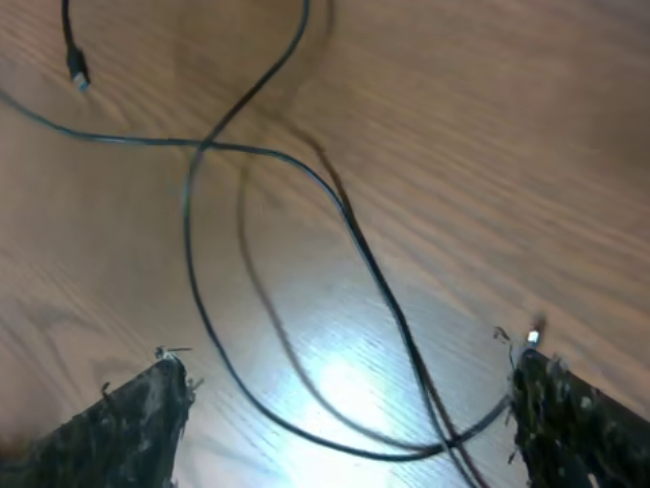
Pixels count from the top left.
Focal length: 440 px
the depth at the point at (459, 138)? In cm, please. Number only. 29.4
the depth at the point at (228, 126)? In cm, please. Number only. 36.7
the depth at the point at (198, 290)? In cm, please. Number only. 37.6
